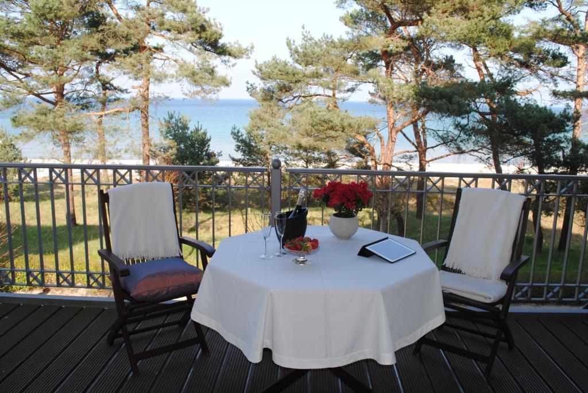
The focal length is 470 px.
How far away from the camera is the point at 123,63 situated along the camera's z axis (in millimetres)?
11664

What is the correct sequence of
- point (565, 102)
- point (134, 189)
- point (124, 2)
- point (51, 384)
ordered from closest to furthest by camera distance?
point (51, 384), point (134, 189), point (565, 102), point (124, 2)

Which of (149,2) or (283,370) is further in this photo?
(149,2)

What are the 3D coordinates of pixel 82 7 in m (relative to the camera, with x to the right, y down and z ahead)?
(-5.13, -4.60, 11.44)

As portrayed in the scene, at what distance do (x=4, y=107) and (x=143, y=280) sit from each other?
1123 cm

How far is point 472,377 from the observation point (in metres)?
2.52

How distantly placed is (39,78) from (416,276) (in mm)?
11923

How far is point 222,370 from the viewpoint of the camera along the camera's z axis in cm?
255

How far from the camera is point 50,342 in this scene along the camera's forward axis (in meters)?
2.83

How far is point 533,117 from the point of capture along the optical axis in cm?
937

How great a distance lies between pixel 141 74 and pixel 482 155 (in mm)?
8573

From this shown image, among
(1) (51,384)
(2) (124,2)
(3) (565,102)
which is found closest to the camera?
(1) (51,384)

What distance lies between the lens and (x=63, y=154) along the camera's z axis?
13.0 meters

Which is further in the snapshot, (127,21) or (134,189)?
(127,21)

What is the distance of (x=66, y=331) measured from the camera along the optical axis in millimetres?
2969

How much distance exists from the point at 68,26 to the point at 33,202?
834 centimetres

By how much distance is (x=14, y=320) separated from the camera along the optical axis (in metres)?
3.09

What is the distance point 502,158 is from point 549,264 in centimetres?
782

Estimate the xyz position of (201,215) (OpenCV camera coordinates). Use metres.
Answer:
(-3.13, 0.64, 15.95)

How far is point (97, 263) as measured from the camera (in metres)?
12.1

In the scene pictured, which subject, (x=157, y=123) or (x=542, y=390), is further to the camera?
(x=157, y=123)

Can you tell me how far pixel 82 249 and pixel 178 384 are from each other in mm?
11839

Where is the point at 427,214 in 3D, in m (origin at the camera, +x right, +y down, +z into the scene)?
(4.22, 0.56, 14.86)
